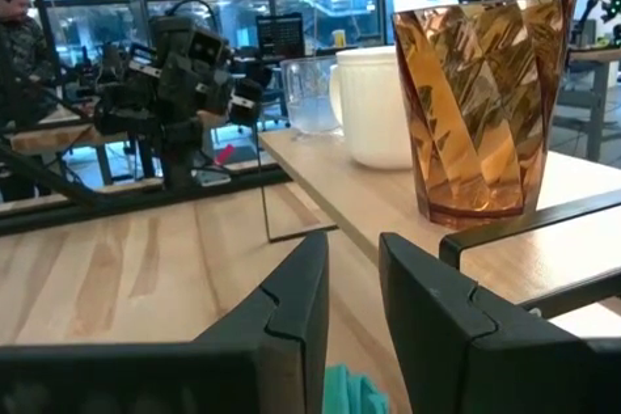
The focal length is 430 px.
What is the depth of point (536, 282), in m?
0.17
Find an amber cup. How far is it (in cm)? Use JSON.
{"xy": [480, 108], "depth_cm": 20.1}
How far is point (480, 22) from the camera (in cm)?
18.7
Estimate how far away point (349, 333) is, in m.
0.38
